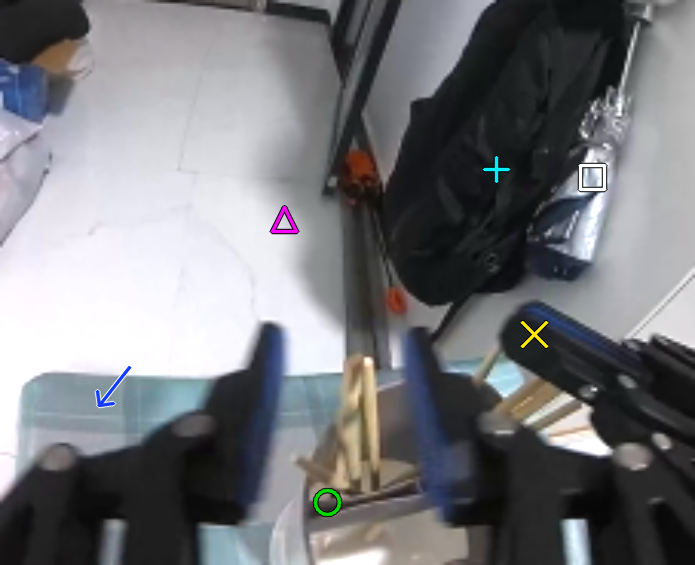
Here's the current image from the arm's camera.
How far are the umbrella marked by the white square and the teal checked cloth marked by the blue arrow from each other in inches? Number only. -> 19.9
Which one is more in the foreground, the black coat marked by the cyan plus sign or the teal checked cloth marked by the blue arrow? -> teal checked cloth
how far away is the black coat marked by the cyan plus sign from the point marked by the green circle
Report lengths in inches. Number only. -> 15.7
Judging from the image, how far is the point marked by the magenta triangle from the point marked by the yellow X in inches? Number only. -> 39.7
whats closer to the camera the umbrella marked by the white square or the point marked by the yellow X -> point marked by the yellow X
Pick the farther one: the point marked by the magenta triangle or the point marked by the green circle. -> point marked by the magenta triangle
